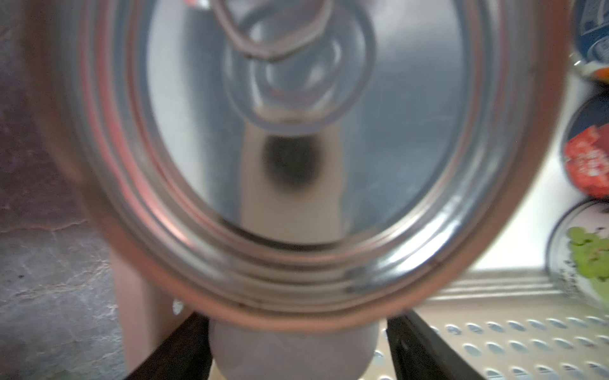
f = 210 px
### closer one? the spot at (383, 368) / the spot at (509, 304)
the spot at (383, 368)

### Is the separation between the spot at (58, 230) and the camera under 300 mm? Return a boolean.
true

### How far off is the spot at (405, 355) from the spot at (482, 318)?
roughly 119 mm

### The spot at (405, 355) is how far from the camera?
roughly 80 mm

